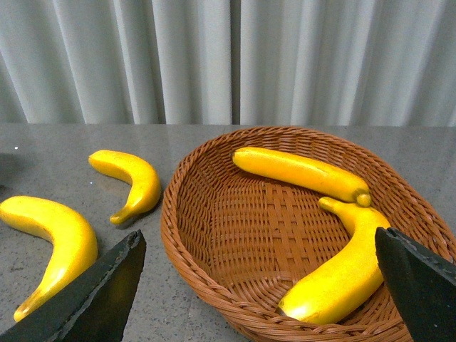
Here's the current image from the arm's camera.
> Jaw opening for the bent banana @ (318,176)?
roughly 3.8 centimeters
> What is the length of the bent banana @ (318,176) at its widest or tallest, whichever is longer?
Approximately 17.7 centimeters.
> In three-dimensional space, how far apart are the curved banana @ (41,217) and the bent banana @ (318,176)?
That's roughly 32.7 centimeters.
